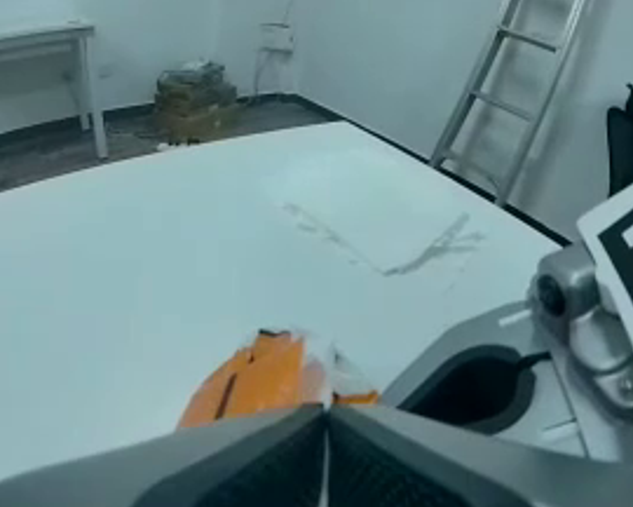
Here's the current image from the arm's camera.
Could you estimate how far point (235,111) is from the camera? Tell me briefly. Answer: Along the camera's viewing axis, point (235,111) is 2.133 meters out.
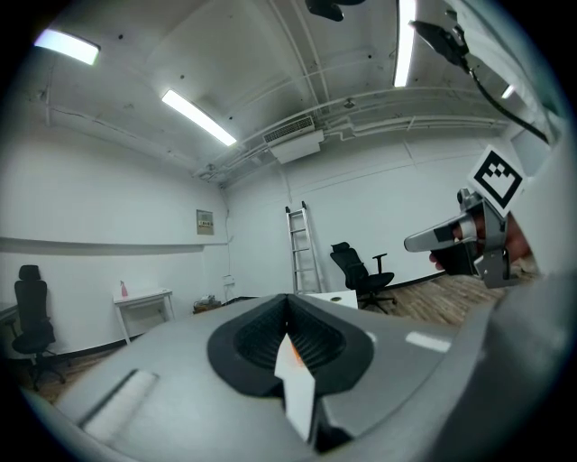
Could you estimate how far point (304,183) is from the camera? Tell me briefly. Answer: Along the camera's viewing axis, point (304,183) is 2.351 meters out.
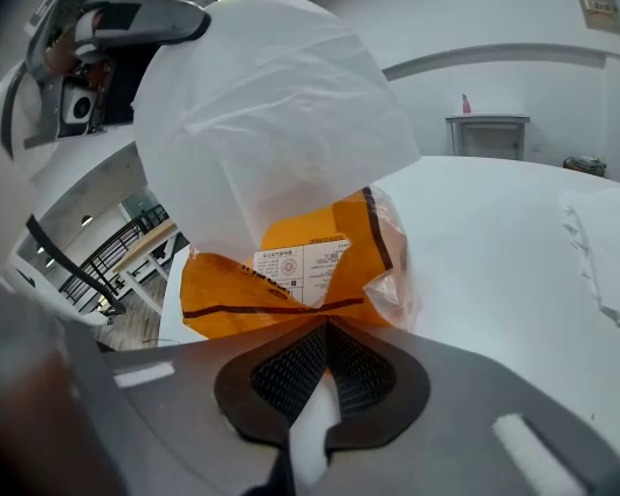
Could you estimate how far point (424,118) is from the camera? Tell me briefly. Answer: Along the camera's viewing axis, point (424,118) is 1.402 meters out.
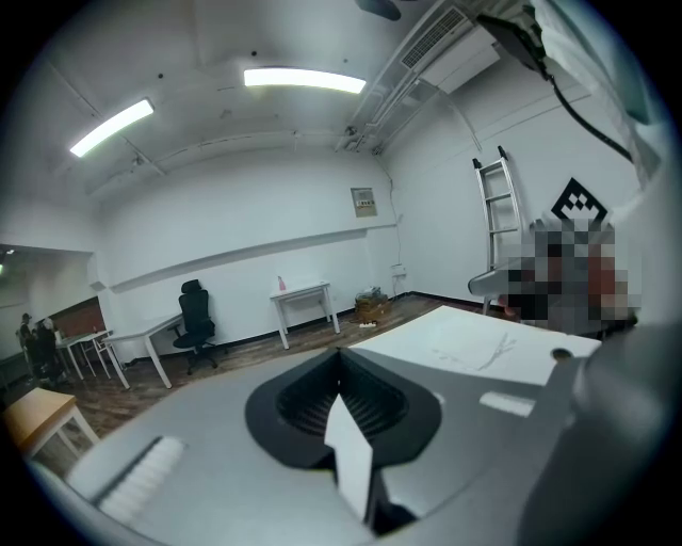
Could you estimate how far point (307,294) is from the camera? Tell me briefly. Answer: Along the camera's viewing axis, point (307,294) is 1.867 meters out.
